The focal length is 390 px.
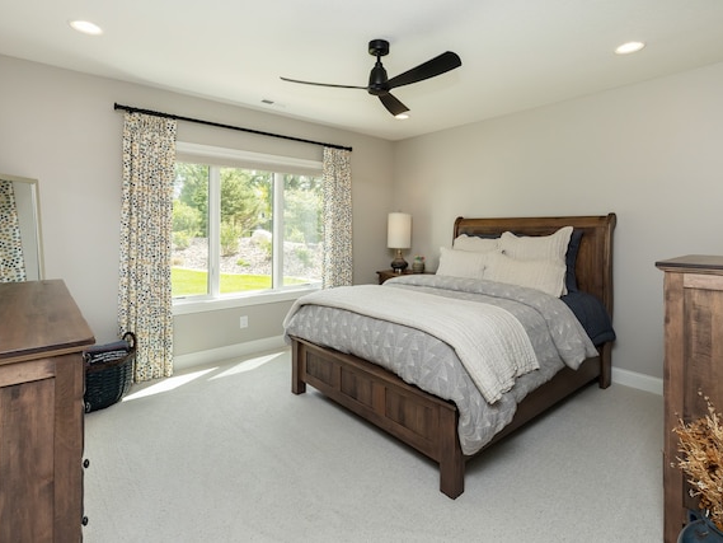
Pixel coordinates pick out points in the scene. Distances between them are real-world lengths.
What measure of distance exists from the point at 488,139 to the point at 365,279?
2.27 metres

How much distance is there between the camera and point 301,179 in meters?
4.62

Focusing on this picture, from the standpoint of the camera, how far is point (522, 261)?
336 centimetres

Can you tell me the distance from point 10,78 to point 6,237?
3.84ft

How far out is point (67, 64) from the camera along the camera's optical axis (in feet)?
10.00

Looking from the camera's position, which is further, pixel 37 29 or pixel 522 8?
pixel 37 29

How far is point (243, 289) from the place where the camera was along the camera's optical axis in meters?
4.31

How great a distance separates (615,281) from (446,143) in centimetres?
245

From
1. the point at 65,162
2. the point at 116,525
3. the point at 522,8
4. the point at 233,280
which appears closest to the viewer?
the point at 116,525

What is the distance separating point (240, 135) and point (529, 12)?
9.34 ft

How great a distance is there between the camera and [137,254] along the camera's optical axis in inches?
135

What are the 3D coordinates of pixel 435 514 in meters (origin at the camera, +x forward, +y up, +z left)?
(1.85, -1.15, -0.35)

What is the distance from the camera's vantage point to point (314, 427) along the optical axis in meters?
2.66

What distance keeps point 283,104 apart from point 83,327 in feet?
10.8

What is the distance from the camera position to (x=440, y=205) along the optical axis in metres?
4.88

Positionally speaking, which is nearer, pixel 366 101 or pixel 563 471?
pixel 563 471

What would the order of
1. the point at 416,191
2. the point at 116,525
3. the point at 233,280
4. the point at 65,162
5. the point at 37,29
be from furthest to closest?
1. the point at 416,191
2. the point at 233,280
3. the point at 65,162
4. the point at 37,29
5. the point at 116,525

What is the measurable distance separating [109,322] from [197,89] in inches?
85.8

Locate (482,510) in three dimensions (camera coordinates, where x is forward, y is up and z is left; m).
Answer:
(1.87, -1.15, -0.58)

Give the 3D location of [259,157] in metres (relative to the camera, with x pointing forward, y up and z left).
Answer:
(4.14, 1.20, 1.07)

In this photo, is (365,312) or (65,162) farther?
(65,162)

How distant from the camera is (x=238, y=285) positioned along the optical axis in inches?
168

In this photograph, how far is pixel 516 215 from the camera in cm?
407
